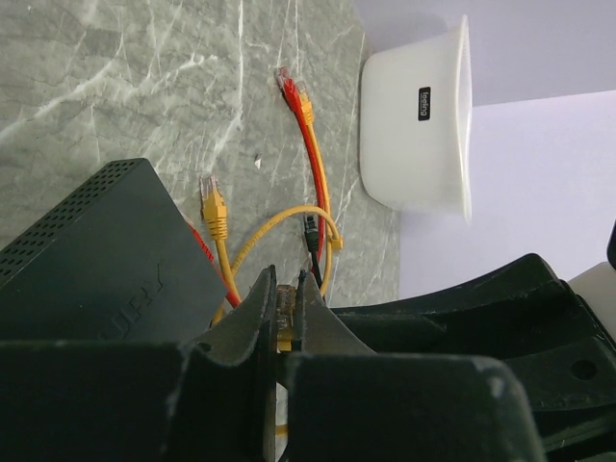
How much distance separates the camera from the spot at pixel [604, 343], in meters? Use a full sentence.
From where the picture was taken, the spot at pixel [604, 343] is about 0.133 meters away.
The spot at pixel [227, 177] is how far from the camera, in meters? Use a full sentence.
The spot at pixel [227, 177] lies at roughly 0.279 meters from the camera.
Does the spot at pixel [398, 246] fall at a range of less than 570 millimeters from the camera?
no
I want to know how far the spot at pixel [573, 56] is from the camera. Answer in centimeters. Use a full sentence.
The distance from the camera to the spot at pixel [573, 56] is 63.8 centimeters.
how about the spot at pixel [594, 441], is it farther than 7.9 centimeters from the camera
yes
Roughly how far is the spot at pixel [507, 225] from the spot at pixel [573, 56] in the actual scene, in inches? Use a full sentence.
The distance separating the spot at pixel [507, 225] and the spot at pixel [573, 56] is roughly 12.9 inches.
